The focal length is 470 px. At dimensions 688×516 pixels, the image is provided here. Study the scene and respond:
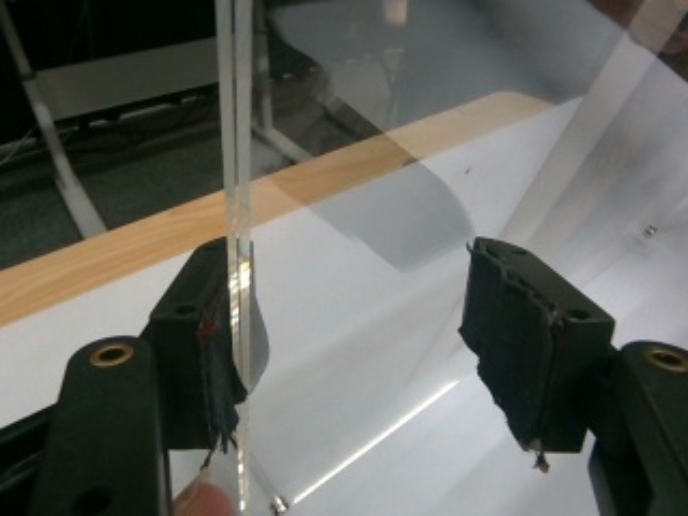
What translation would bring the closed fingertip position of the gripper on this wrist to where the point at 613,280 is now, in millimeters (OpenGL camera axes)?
(174, -13, -204)

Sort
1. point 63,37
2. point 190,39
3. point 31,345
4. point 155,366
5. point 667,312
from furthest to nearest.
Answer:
point 190,39 → point 63,37 → point 667,312 → point 31,345 → point 155,366

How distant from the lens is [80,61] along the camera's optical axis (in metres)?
1.542

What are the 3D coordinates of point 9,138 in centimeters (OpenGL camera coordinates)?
(-128.4, 45.9, -170.6)

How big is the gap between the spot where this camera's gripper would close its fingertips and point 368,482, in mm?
135

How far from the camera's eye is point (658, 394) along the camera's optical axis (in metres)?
0.063

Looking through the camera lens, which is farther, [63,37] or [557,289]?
[63,37]

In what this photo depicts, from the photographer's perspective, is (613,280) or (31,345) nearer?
(31,345)

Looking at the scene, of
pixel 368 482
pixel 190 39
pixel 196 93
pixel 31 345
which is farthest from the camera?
pixel 196 93

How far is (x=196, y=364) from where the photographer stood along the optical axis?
72 mm

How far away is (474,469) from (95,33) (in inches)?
72.43

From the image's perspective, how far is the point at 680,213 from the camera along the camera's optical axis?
382mm

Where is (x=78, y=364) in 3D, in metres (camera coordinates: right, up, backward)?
(-0.038, -0.015, -0.064)

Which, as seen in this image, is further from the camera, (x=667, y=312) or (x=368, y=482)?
(x=667, y=312)

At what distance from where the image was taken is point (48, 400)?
0.754 feet

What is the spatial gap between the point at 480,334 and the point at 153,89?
70.74 inches

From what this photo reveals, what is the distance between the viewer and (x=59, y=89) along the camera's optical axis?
1.434 m

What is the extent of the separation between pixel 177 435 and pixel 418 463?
0.165m

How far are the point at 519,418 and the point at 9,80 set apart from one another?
81.47 inches

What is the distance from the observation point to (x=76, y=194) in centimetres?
151.1

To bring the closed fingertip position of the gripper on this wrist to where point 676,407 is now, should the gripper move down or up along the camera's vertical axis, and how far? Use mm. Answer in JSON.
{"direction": "down", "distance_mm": 17}

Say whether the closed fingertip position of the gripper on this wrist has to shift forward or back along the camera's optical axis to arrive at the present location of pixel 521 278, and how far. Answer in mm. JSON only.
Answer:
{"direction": "back", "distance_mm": 23}

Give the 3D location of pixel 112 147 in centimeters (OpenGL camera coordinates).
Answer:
(-94.8, 45.4, -185.3)

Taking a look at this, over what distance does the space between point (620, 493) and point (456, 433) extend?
6.63 inches

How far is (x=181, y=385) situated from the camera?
2.86 inches

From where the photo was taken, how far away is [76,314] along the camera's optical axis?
276mm

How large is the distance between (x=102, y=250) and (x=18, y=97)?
1.745 metres
